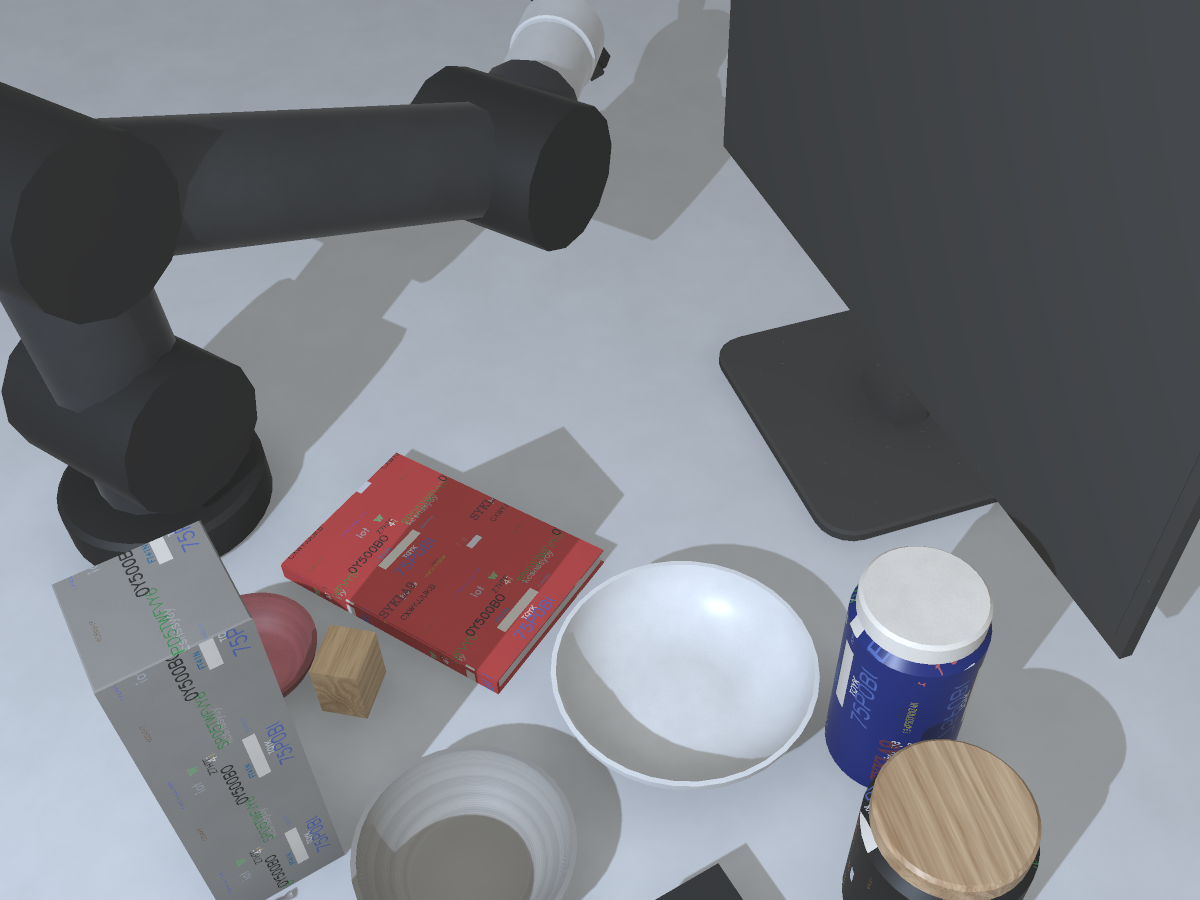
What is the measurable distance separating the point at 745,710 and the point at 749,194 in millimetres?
559

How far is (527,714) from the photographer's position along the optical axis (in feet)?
2.386

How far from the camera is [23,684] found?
0.753 m

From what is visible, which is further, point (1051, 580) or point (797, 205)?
point (797, 205)

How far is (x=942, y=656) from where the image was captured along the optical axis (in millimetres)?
586

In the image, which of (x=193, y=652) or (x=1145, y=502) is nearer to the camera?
(x=193, y=652)

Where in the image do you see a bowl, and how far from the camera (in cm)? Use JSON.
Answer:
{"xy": [685, 675], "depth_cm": 73.9}

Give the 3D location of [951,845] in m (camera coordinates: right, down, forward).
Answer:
(0.163, 0.183, 0.554)

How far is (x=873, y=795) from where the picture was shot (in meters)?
0.574

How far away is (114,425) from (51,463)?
0.204 meters

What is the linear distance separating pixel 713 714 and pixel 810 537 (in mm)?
160

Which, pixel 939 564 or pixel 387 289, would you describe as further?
pixel 387 289

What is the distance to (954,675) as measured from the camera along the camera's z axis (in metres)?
0.596

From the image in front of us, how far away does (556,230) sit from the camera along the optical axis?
2.870 feet

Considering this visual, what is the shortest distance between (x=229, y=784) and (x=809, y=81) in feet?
1.969

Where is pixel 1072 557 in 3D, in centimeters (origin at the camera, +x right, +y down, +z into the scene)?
(26.8, 6.1, 67.8)

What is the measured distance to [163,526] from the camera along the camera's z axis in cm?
79.6

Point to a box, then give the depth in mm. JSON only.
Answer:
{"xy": [201, 712], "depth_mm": 529}

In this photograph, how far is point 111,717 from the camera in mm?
500
